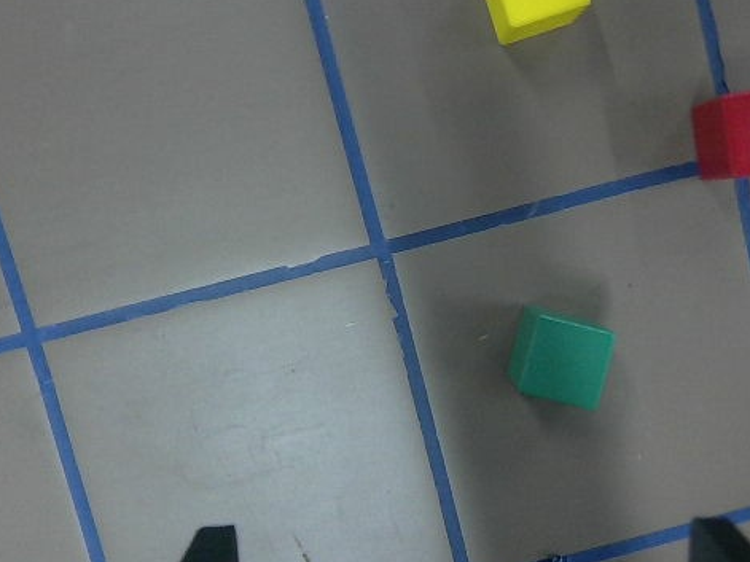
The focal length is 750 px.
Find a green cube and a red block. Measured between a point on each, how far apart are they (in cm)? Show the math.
Green cube: pixel (561, 359), depth ≈ 44.7 cm
Red block: pixel (749, 134), depth ≈ 43.5 cm
Difference in the image plane ≈ 17.1 cm
Depth difference = 44.7 − 43.5 = 1.2 cm
Distance = √(difference in the image plane² + depth difference²) = √(17.1² + 1.2²) = 17.1 cm
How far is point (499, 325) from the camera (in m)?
0.490
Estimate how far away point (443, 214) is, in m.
0.480
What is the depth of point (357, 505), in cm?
50.6
